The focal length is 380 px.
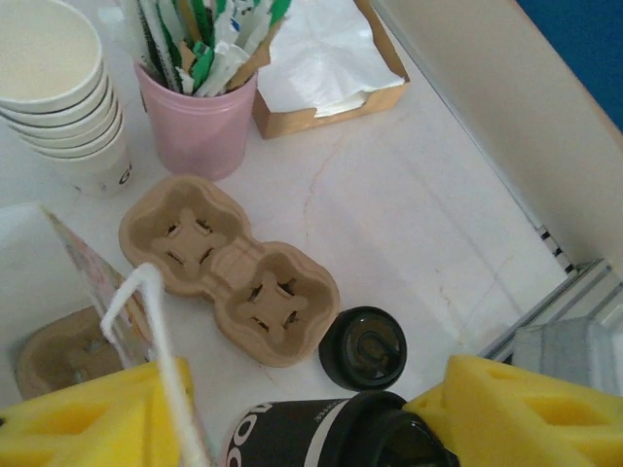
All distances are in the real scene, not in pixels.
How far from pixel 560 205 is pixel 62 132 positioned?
0.65 meters

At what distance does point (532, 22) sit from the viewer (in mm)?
504

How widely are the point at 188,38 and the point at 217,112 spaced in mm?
62

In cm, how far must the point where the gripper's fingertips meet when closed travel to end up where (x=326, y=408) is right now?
11.4

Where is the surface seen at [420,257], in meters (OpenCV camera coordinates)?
(0.139, 0.032, 0.495)

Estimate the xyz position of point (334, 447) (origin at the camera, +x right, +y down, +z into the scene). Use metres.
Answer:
(0.010, 0.094, 0.168)

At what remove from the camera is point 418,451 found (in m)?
0.19

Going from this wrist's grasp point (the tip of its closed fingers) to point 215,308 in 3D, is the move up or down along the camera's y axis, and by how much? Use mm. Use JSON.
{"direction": "down", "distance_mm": 33}

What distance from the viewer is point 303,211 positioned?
0.47 metres

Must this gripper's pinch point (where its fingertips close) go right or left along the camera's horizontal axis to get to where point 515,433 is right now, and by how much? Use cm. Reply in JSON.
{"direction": "right", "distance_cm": 3.2}

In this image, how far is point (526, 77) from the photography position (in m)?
0.54

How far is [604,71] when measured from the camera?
463 millimetres

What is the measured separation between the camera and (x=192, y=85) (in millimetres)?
299

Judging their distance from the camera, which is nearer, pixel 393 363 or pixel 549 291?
pixel 393 363

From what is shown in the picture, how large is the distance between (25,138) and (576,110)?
625mm

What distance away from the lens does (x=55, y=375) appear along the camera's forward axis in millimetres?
329

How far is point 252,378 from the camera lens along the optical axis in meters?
0.40

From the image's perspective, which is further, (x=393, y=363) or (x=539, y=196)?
(x=539, y=196)

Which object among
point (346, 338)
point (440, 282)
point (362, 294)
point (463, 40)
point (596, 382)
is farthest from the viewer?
point (463, 40)

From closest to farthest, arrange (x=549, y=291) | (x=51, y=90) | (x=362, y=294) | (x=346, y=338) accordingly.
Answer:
(x=51, y=90) → (x=346, y=338) → (x=362, y=294) → (x=549, y=291)

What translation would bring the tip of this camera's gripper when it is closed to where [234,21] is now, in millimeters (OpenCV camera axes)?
(-57, -184, 176)

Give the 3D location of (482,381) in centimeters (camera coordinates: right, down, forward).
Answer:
(3.4, 2.9, 7.5)

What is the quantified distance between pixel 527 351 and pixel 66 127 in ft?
1.04

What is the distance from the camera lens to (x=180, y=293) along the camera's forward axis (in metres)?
0.34

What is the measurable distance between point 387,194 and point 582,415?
45.7cm

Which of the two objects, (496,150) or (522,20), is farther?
(496,150)

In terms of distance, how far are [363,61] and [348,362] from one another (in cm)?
38.5
